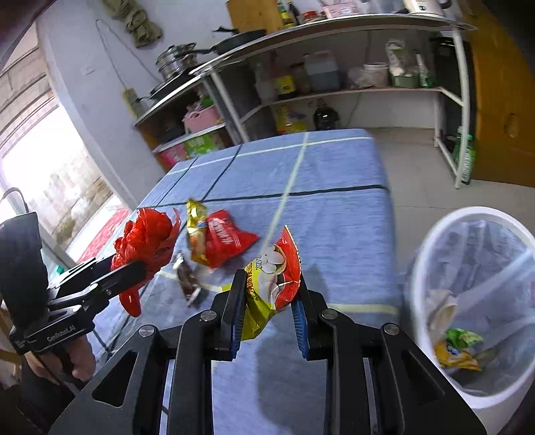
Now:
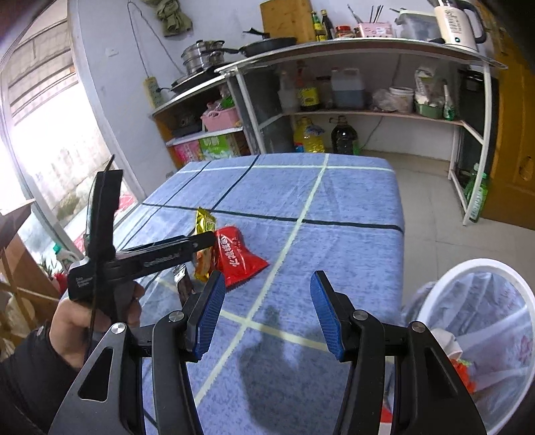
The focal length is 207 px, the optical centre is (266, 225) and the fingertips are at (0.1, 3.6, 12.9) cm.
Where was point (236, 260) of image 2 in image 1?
[229, 238]
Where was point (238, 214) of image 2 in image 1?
[228, 200]
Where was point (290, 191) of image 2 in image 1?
[274, 171]
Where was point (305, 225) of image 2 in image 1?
[291, 198]
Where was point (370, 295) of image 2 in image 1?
[362, 251]
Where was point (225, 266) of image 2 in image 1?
[218, 245]
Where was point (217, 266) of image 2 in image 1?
[211, 247]
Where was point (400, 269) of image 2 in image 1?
[390, 224]
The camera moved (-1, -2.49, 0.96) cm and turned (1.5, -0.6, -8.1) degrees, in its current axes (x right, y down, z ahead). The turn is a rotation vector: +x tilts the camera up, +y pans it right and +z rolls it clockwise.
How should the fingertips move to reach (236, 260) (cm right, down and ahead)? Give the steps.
In image 1: (229, 238)
Lens distortion: small
Corrected for the turn = (229, 238) rotated by (-1.5, 0.6, 8.1) degrees = (229, 238)
Shift in y = 238 - 260 = -22 px
Pixels from centre = 238 - 225 = 13 px
Depth = (focal length * move down - pixels from centre * move ahead) / shift = (207 * (-2.49) - 13 * 0.96) / (-22) = (-515.43 - 12.48) / (-22) = -527.91 / (-22) = 24.0 cm
Right of the camera = (x - centre x) * depth / focal length = (236 - 266) * 24.0 / 207 = -3.5 cm
Down from the camera = (y - centre y) * depth / focal length = (260 - 225) * 24.0 / 207 = 4.1 cm
From the fingertips = (right, down, depth) - fingertips = (-3.5, 4.1, 24.0) - (0.1, 3.6, 12.9) = (-3.6, 0.5, 11.1) cm
Is that point where the fingertips would close? no
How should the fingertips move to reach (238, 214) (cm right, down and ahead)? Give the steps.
In image 1: (228, 200)
Lens distortion: too large to triangulate
Depth by eye ~ 33.0 cm
Right of the camera ~ -4.4 cm
Down from the camera ~ -1.6 cm
From the fingertips = (right, down, depth) - fingertips = (-4.4, -1.6, 33.0) - (0.1, 3.6, 12.9) = (-4.5, -5.2, 20.1) cm
Is that point where the fingertips would close? no
